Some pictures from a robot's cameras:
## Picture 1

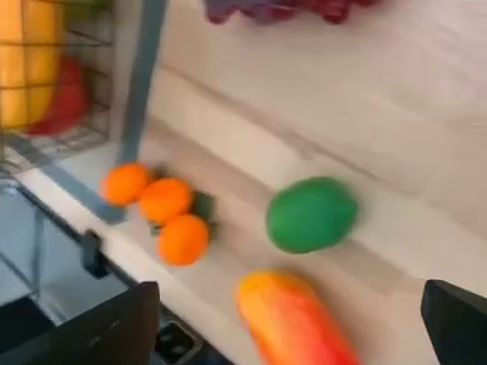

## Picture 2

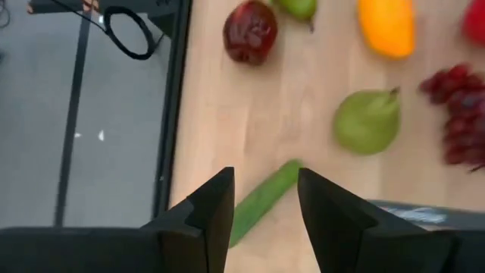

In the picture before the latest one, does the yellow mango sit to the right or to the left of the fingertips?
left
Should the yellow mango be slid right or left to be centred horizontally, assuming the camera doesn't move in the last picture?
left
